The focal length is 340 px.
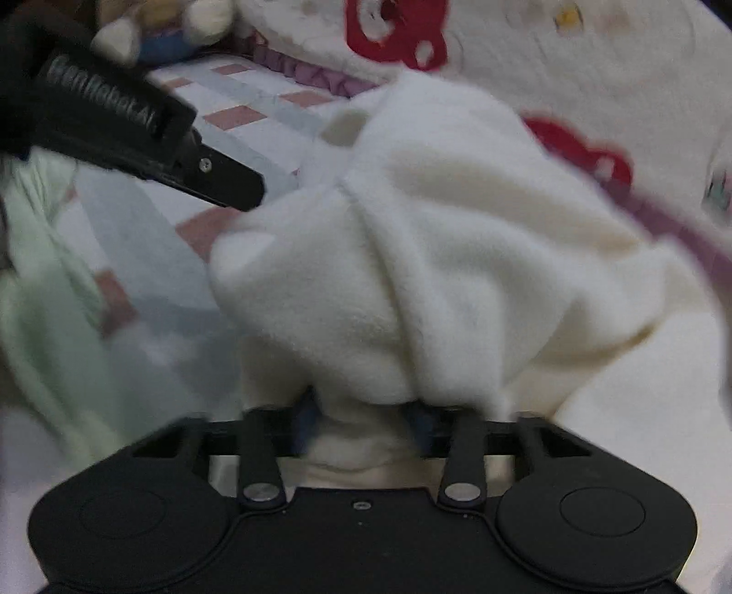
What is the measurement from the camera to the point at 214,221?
0.924 ft

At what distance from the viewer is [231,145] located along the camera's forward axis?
0.356m

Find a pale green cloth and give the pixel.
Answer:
(41, 273)

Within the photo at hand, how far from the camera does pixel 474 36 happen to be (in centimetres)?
31.8

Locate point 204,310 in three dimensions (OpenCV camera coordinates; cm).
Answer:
(-11.6, -0.3, 23.0)

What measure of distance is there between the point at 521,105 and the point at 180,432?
1.551 ft

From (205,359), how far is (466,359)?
7.12 inches

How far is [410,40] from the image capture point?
37.8 cm

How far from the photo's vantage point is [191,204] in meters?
0.289

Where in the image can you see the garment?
[435, 238]

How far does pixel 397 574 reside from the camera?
0.118 ft

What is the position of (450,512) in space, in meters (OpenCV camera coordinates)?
(0.015, 0.033, 0.049)

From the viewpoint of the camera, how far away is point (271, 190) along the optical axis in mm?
323

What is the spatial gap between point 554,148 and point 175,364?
462mm

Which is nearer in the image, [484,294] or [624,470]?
[624,470]

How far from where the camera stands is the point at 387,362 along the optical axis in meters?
0.089

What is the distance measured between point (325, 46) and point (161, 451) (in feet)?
2.056

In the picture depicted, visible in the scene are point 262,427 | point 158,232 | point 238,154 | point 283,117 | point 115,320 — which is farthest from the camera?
point 283,117

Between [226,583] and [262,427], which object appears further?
[262,427]
